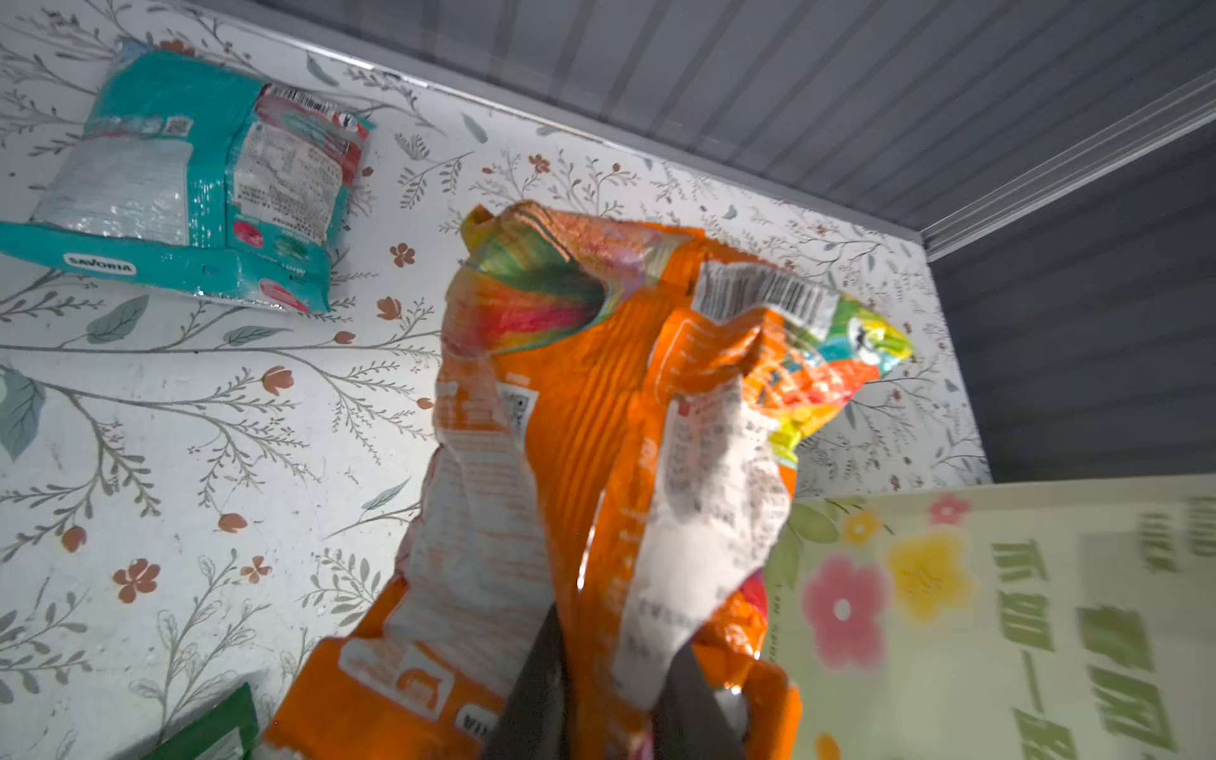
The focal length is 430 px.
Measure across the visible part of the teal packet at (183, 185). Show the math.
Actual size ~ 13.0 cm
Endpoints: (159, 287), (213, 65)
Size in pixels = sqrt((213 - 159)**2 + (287 - 65)**2) = 228 px
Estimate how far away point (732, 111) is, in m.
0.452
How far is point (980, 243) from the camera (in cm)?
65.8
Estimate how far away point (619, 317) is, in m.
0.088
